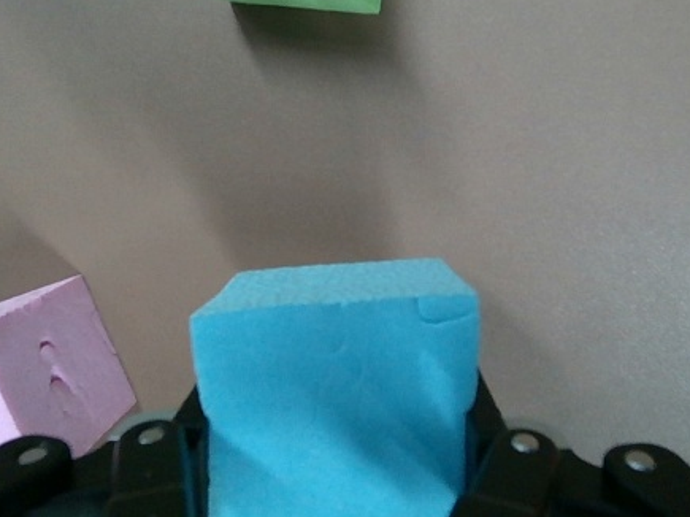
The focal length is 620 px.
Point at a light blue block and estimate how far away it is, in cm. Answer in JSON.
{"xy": [337, 370], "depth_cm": 12.2}
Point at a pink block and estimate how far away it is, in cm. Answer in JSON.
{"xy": [29, 365], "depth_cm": 22.6}
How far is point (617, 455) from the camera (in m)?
0.109
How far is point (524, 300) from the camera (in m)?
0.239
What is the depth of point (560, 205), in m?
0.232
